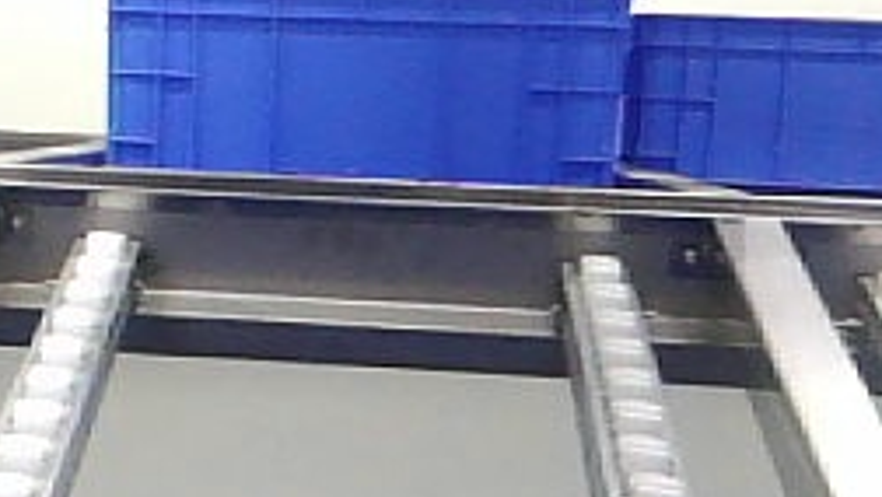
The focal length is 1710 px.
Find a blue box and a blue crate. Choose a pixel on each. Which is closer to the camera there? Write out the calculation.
Blue box: pixel (740, 99), depth ≈ 153.7 cm
Blue crate: pixel (243, 78), depth ≈ 130.8 cm
Comparison: 130.8 < 153.7
Closer to the camera: blue crate
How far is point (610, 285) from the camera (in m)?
0.96
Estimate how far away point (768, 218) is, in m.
0.97
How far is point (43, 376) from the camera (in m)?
0.86
